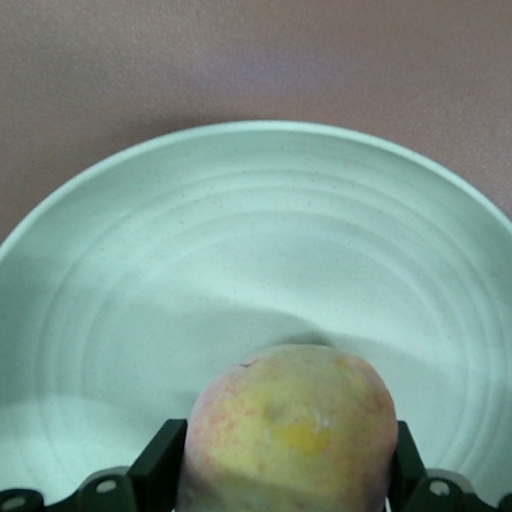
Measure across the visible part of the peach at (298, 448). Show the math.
Actual size: about 6.0 cm
Opposite edges: (185, 448), (394, 448)
Size in pixels = 394 - 185 = 209 px
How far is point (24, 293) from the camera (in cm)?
14.8
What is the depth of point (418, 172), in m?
0.147
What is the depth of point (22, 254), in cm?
13.8
